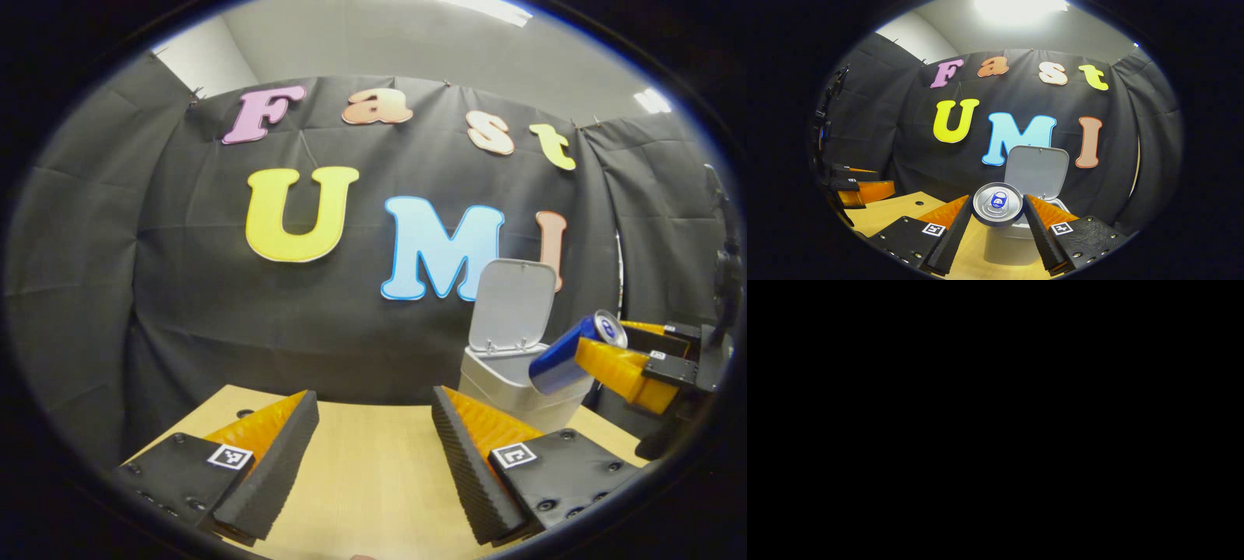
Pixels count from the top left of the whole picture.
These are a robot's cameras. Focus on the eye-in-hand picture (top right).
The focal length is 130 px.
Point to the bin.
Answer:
[1011,243]

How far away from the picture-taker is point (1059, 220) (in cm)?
7.7

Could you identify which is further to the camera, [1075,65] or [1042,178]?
[1075,65]

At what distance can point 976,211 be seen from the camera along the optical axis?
11.7cm

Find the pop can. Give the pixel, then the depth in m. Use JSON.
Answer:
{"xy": [997, 203], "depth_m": 0.124}

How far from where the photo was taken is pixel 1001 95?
0.65 metres

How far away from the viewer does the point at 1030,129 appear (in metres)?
0.57

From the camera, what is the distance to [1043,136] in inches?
21.83

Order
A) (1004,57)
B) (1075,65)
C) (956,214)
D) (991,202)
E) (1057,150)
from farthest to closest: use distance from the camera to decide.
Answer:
(1004,57) → (1075,65) → (1057,150) → (991,202) → (956,214)

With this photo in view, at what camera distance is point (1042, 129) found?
0.56 metres

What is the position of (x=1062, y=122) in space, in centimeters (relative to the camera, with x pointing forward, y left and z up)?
(54.5, -32.7, 11.8)

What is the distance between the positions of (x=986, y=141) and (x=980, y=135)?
47mm

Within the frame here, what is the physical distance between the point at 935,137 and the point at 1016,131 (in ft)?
1.62

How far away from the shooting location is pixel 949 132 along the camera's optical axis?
2.221 ft

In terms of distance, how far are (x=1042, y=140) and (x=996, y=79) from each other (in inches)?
19.60

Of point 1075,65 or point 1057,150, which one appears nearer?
point 1057,150

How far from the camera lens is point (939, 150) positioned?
692 mm

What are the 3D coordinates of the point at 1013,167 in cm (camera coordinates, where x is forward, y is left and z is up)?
(36.2, -5.0, -8.0)

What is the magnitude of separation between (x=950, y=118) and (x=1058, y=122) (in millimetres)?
611
